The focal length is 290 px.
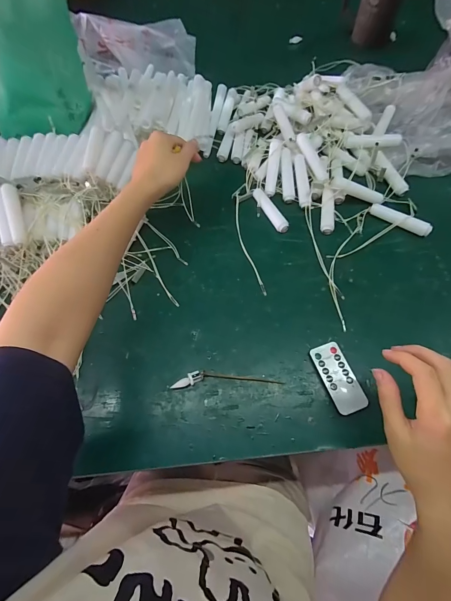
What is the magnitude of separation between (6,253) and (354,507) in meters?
0.753

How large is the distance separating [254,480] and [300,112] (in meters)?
0.663

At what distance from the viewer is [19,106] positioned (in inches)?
19.12

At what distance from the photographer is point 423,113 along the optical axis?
483 mm

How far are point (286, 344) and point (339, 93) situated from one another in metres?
0.475

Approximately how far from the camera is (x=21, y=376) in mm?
218

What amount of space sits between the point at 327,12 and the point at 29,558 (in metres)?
1.119

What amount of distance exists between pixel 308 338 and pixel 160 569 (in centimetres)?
28.1

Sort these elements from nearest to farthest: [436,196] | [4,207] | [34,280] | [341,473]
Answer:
[34,280], [4,207], [436,196], [341,473]

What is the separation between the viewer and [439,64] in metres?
0.532

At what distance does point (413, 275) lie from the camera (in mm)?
424

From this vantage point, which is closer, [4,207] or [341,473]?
[4,207]

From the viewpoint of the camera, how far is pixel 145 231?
46.9 centimetres

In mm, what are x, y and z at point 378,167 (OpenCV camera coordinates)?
(250, -216, 477)

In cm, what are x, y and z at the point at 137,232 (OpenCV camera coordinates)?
(-14.0, -10.9, 46.6)

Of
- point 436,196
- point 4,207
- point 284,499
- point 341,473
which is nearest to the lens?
point 4,207

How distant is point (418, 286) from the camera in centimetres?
41.5

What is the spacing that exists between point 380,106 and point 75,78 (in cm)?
54.1

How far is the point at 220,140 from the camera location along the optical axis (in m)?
0.552

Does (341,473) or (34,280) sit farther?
(341,473)

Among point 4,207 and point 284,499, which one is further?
point 284,499

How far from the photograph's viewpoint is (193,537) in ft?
1.145

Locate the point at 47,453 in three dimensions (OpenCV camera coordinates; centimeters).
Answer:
(-14.6, 12.6, 24.0)
